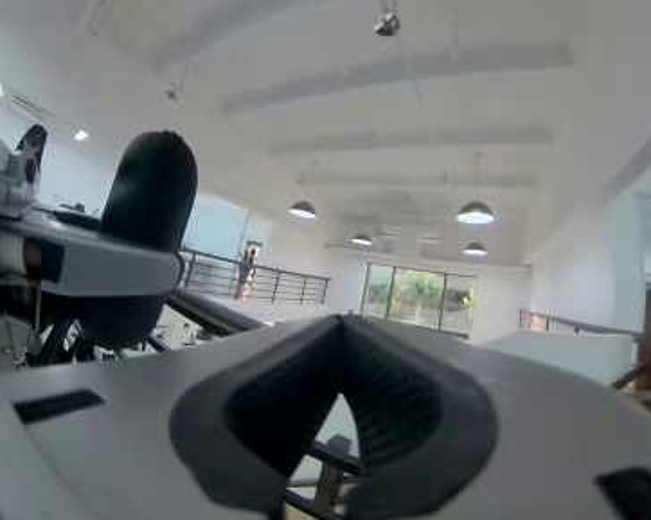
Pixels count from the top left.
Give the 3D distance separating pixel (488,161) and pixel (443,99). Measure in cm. 180.4 centimetres.
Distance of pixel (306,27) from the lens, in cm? 247.7 centimetres.
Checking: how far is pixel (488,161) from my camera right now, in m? 4.298 metres.
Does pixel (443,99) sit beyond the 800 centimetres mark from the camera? No.
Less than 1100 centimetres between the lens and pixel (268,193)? Yes.
